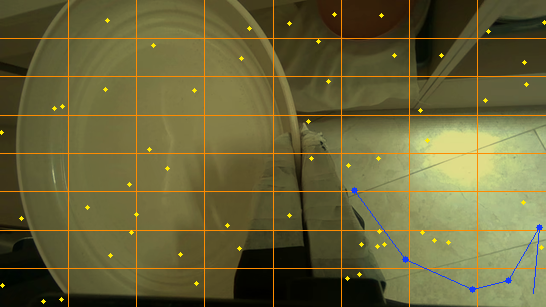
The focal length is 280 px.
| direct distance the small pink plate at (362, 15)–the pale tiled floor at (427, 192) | 0.67 m |
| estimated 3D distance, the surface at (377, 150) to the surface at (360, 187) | 0.15 m |
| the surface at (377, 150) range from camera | 1.01 m |
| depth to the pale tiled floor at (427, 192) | 0.96 m |
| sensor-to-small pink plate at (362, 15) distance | 0.57 m |
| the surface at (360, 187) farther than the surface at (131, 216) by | 0.85 m |
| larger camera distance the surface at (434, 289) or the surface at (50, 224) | The surface at (434, 289) |
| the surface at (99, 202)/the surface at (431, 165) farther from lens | The surface at (431, 165) |
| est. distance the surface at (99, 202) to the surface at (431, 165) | 1.01 m |
